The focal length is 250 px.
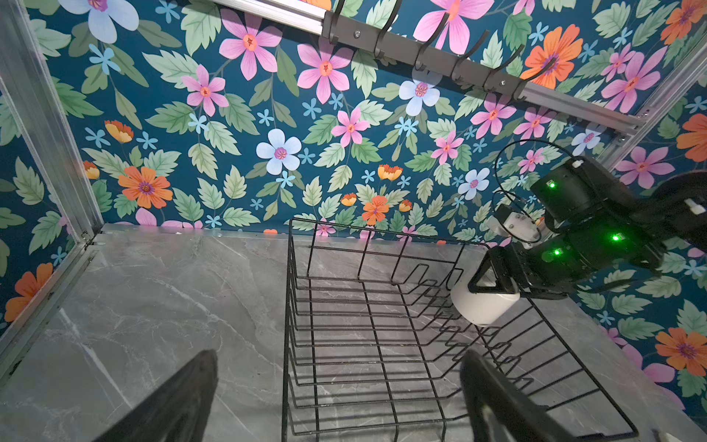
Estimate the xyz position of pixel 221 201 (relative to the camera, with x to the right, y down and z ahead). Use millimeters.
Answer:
(-254, -45, 531)

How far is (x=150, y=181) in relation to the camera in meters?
0.48

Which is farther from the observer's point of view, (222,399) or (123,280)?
(123,280)

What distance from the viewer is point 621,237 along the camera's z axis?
0.27m

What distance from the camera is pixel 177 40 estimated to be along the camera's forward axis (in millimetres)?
365

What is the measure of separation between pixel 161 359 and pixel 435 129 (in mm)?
616

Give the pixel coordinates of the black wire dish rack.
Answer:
(367, 344)

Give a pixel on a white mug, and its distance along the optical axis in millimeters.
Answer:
(483, 306), 413 millimeters

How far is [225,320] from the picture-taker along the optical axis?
0.40 m

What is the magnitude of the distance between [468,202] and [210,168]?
648 millimetres

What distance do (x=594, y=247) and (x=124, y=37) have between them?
0.67 metres

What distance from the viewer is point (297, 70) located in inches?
16.46

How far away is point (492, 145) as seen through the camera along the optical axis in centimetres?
58.7

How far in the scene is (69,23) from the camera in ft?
1.09

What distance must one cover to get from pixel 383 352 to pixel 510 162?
0.55m

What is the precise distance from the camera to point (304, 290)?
0.48 m

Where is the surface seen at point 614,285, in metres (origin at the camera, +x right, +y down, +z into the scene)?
(0.433, 0.090, 0.387)

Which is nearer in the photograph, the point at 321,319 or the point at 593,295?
the point at 321,319

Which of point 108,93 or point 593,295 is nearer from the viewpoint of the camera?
point 108,93
